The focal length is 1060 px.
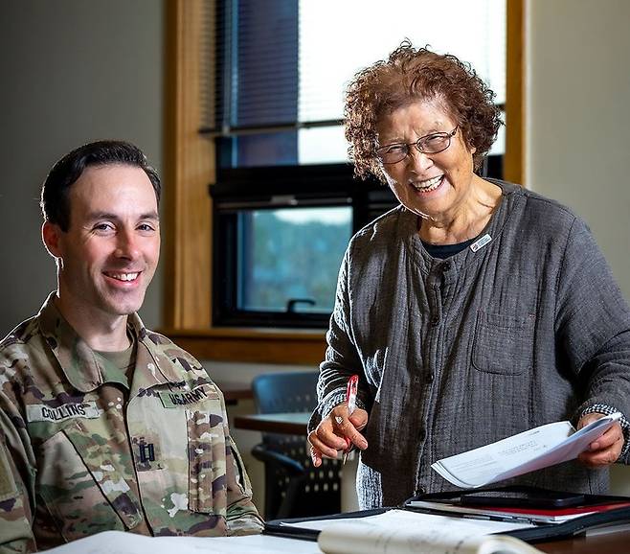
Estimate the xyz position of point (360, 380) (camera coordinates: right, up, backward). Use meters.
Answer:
(0.09, -0.21, -2.14)

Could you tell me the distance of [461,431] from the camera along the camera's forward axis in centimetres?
194

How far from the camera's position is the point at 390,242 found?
84.7 inches

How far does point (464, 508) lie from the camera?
1510 mm

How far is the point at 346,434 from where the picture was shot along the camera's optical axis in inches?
75.0

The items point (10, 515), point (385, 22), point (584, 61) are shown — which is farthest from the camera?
point (385, 22)

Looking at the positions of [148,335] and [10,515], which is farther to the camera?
[148,335]

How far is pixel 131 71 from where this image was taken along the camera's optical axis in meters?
4.90

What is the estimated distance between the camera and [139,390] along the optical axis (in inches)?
66.7

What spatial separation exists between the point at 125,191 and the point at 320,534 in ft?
2.44

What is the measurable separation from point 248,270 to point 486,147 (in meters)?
2.78

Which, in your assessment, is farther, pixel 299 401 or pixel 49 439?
pixel 299 401

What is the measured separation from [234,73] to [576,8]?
1729mm

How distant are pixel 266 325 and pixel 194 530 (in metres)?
3.01

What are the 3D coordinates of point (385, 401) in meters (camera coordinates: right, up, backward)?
(0.13, -0.24, -2.01)

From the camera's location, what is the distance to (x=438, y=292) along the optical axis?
2.02 metres

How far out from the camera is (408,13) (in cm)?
420

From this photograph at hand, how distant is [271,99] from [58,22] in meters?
1.30

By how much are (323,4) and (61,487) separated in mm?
3239

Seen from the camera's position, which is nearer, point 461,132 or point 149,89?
point 461,132

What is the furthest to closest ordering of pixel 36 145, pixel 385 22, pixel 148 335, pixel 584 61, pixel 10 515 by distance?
1. pixel 36 145
2. pixel 385 22
3. pixel 584 61
4. pixel 148 335
5. pixel 10 515

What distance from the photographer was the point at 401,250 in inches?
83.1

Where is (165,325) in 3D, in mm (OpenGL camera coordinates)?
(-674, -217, -4766)
